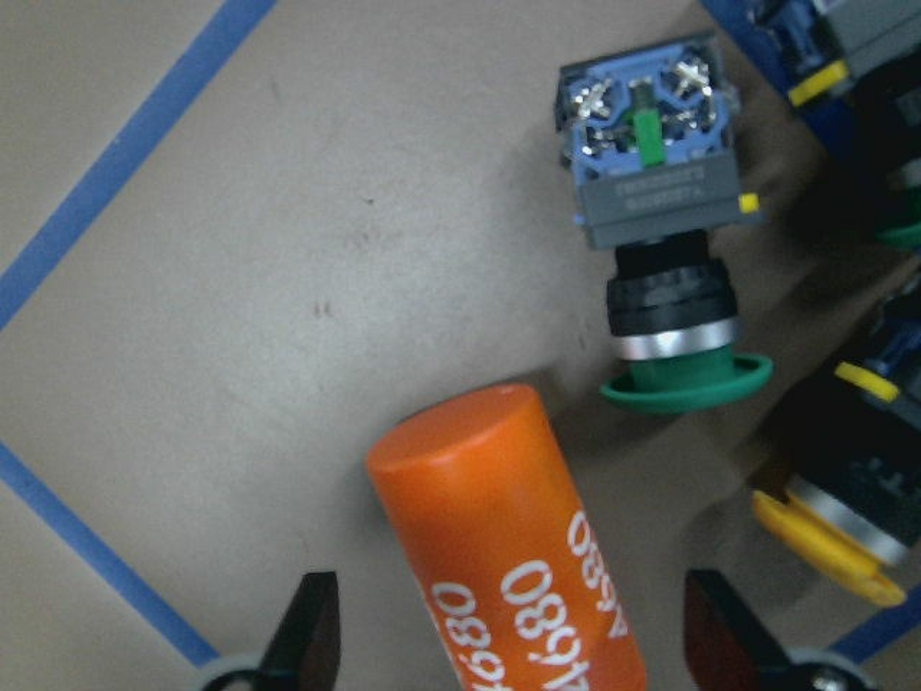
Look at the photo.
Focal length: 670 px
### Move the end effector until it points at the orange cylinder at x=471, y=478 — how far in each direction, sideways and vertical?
left: 1.1 centimeters, then up: 3.1 centimeters

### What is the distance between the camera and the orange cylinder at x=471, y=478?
14.5 centimeters

